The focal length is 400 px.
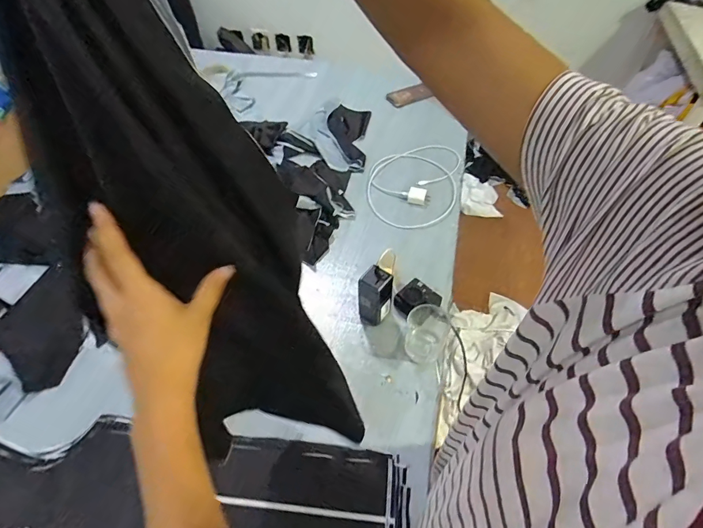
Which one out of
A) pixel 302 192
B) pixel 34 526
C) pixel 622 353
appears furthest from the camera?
pixel 302 192

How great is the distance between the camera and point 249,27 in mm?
2249

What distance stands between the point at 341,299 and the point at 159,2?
0.708 metres

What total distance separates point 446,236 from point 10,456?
0.997 m

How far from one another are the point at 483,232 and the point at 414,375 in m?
1.506

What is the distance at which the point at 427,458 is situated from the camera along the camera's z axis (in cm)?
67.5

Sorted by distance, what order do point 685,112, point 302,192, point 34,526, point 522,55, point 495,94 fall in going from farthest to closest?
point 685,112
point 302,192
point 34,526
point 495,94
point 522,55

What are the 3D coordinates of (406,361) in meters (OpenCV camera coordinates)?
(0.108, 0.191, 0.788)

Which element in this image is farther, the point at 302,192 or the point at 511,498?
the point at 302,192

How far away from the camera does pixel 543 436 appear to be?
9.59 inches

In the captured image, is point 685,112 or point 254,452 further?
point 685,112

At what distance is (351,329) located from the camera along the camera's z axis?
83.4cm

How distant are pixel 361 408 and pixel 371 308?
187 millimetres

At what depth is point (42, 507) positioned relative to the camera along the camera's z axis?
0.641 m

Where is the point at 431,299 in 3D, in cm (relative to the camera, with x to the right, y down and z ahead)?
(16.7, 7.4, 83.6)

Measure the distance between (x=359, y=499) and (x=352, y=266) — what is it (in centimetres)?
49.1

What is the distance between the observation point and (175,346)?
301 millimetres

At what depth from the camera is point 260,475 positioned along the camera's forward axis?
657 millimetres

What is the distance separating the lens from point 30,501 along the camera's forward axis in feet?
2.126

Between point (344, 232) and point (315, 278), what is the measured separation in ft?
0.518

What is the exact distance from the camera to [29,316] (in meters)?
0.825

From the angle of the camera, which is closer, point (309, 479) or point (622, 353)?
point (622, 353)

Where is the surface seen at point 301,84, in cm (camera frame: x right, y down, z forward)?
(-20.6, -73.5, 163.8)
